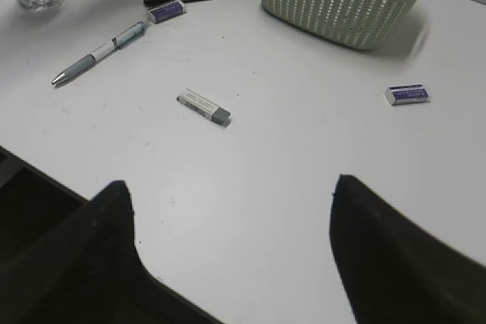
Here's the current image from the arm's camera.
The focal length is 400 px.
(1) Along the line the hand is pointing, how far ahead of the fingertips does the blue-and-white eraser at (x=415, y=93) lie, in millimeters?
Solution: 328 mm forward.
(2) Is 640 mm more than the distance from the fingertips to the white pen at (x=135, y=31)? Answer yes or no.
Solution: yes
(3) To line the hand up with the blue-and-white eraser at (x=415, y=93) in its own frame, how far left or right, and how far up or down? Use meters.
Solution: It's 0.210 m to the right and 0.084 m down in the gripper's frame.
